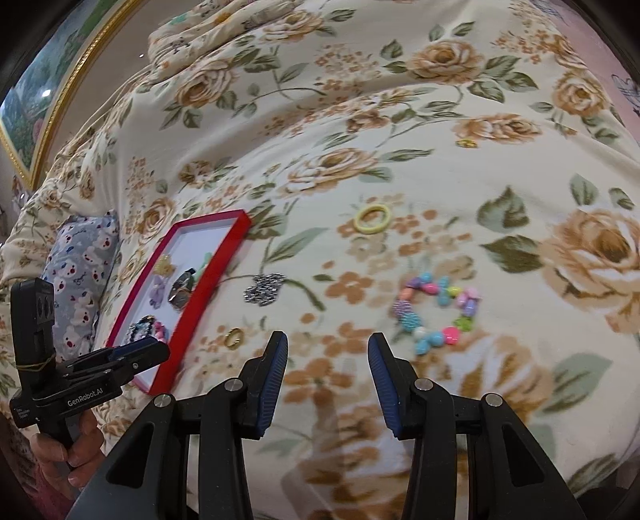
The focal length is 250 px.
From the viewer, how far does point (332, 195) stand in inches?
11.98

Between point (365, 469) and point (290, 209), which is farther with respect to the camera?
point (290, 209)

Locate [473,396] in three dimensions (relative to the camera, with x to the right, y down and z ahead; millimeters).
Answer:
(86, 70, 111)

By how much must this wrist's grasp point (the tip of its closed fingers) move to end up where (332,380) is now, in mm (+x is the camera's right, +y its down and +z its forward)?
(4, 35, 28)

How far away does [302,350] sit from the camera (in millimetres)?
188

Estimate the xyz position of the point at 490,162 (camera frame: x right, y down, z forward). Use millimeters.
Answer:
(197, -134, 222)

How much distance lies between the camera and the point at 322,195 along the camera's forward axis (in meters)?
0.313

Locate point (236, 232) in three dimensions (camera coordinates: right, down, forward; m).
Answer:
(-0.127, -0.061, 0.334)

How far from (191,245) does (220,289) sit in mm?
173

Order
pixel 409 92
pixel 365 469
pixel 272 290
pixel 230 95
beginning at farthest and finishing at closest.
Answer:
pixel 230 95
pixel 409 92
pixel 272 290
pixel 365 469

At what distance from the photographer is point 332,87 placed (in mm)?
436

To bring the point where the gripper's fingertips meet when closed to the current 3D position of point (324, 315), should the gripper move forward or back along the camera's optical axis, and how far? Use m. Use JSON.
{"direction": "forward", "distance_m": 0.075}

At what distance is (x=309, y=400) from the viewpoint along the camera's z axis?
0.151m

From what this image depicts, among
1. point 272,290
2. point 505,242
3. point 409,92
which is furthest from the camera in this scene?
point 409,92

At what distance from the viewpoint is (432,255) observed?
19.2 centimetres

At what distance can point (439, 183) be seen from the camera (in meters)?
0.236

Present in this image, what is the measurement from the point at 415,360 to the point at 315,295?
11.0cm

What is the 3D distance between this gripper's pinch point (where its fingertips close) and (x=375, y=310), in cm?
6.9

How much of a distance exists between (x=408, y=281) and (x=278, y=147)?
438 millimetres

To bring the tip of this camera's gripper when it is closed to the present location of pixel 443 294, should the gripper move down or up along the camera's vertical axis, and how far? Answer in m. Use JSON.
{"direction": "up", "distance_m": 0.022}

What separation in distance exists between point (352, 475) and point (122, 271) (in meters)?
0.818

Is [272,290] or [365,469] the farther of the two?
[272,290]

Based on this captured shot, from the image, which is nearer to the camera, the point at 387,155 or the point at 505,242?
the point at 505,242

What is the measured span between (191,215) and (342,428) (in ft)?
1.843

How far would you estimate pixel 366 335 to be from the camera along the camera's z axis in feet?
0.569

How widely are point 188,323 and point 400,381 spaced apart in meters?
0.267

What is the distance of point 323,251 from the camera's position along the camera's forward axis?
0.836 feet
